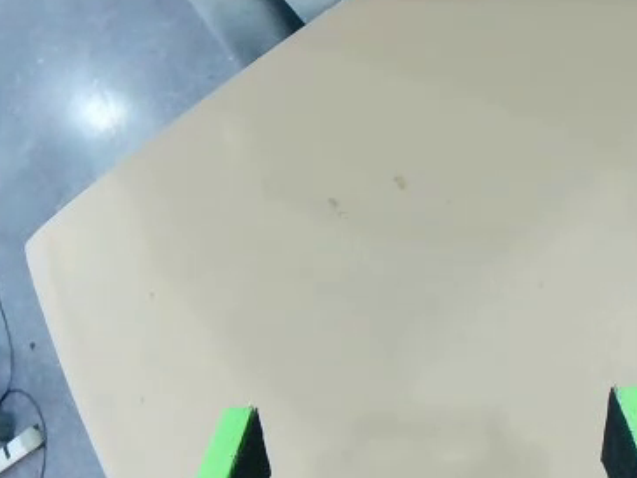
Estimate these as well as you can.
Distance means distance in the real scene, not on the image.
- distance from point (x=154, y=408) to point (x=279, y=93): 0.304 m
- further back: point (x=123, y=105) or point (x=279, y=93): Point (x=123, y=105)
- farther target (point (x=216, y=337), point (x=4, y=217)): Point (x=4, y=217)
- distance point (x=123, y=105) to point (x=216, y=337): 1.445 m
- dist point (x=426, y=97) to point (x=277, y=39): 0.202 m
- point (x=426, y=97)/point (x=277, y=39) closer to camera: Point (x=426, y=97)
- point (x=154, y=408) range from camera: 0.541 m
